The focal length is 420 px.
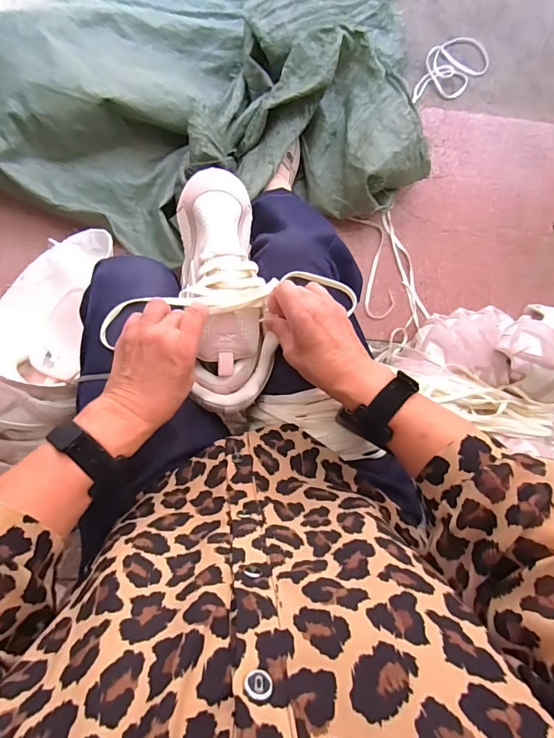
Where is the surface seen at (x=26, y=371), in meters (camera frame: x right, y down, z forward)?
(-0.355, 0.003, 0.590)

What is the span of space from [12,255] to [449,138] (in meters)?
0.944

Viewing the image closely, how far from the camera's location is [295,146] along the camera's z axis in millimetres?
819

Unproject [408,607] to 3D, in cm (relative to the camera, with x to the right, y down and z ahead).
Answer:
(6.7, 12.2, 21.3)

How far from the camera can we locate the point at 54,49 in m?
0.675

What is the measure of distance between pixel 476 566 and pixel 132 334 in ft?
1.037

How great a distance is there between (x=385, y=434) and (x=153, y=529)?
19.3 centimetres

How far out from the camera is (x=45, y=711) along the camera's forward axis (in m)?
0.181

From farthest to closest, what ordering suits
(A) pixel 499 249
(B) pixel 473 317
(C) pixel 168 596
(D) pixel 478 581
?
(A) pixel 499 249, (B) pixel 473 317, (D) pixel 478 581, (C) pixel 168 596

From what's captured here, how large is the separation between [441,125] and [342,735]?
1.043 metres

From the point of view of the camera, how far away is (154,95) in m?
0.720

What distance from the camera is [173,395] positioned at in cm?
35.3

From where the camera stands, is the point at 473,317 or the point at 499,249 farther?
the point at 499,249

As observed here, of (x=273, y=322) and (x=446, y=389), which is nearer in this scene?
(x=273, y=322)

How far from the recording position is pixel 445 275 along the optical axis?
911 millimetres

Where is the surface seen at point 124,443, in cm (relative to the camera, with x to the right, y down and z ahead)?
(-11.8, 5.8, 32.2)

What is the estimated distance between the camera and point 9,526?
265 millimetres

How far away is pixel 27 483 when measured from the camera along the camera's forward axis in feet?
0.928

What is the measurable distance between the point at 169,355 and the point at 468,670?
27.7 cm

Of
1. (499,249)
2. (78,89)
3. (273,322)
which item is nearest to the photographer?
(273,322)

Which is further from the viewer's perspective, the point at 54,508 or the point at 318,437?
the point at 318,437

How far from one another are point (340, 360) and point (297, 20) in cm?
70.8

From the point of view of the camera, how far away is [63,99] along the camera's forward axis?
0.667 meters
